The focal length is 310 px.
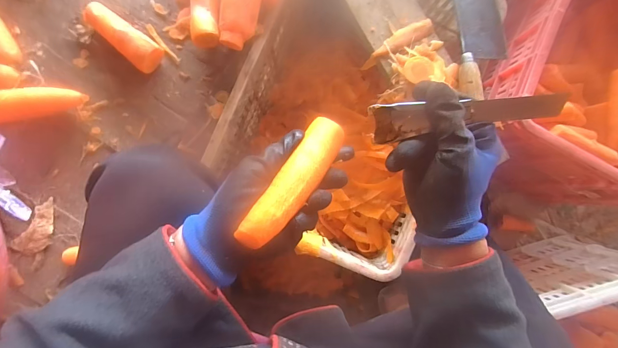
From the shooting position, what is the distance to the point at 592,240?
79.2 cm

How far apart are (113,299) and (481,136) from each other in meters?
0.345

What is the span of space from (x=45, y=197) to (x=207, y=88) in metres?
0.284

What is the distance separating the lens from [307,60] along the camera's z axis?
699 mm

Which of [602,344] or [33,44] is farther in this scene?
[602,344]

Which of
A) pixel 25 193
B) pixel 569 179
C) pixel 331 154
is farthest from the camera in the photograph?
pixel 569 179

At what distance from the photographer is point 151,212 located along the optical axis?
0.372 m

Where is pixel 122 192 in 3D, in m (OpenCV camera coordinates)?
(-0.216, 0.022, 0.362)

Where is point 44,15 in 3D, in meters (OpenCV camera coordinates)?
(-0.403, -0.240, 0.475)

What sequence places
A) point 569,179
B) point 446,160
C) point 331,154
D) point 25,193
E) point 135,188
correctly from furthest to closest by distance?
point 569,179, point 25,193, point 135,188, point 331,154, point 446,160

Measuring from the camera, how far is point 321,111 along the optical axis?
65.2cm

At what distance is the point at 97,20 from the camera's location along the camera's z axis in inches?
17.45

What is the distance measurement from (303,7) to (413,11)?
0.850 feet

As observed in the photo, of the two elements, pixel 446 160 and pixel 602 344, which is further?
pixel 602 344

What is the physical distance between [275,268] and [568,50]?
2.582ft

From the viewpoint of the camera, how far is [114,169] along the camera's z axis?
359mm

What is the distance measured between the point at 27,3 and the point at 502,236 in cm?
101.4

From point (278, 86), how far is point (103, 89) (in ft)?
1.050

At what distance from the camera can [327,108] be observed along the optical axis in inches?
25.30

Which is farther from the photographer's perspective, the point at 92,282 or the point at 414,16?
the point at 414,16

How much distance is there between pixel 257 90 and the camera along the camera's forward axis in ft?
1.854

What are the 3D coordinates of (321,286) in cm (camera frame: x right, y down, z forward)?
(3.0, 26.9, 74.8)

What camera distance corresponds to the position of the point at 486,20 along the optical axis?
50.6cm
